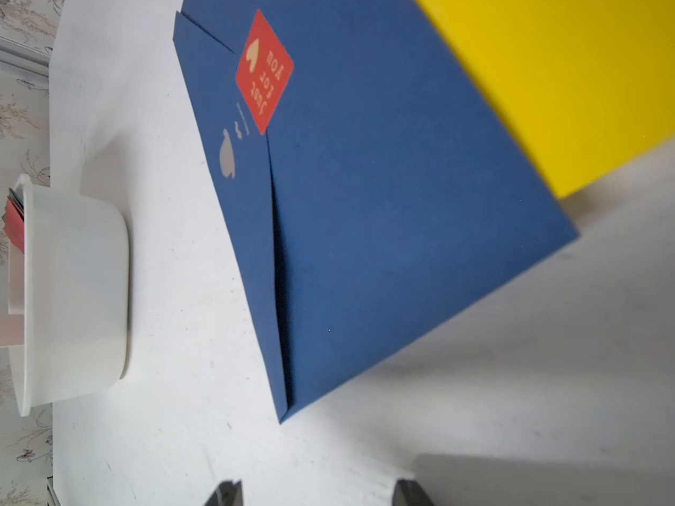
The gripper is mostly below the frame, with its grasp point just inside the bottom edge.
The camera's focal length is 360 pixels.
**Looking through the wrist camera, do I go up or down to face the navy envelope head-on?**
Looks like up.

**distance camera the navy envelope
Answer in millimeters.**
Depth: 92 mm.

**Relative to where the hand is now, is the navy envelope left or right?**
Right.

